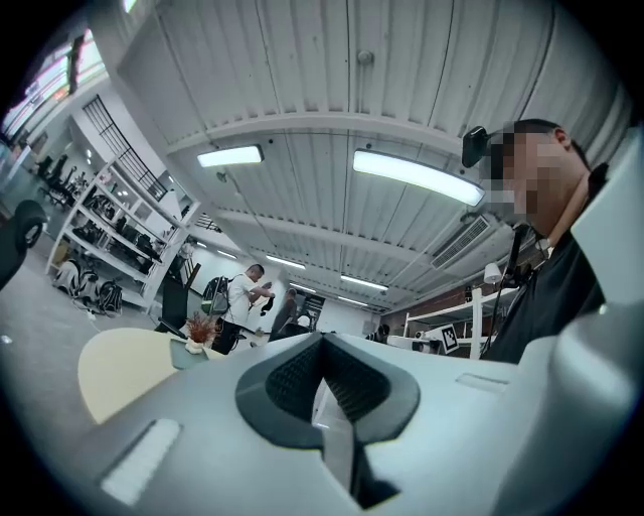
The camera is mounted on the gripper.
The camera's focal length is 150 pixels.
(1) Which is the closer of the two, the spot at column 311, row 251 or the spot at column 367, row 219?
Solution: It looks like the spot at column 367, row 219 is nearer.
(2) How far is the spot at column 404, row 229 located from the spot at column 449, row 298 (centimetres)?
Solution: About 191 centimeters, straight-line.
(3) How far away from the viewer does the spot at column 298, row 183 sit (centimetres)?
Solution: The spot at column 298, row 183 sits about 210 centimeters away.
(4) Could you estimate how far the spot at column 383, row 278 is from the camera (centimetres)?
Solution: Maybe 396 centimeters.
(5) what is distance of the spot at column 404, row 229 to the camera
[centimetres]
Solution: Depth: 217 centimeters.
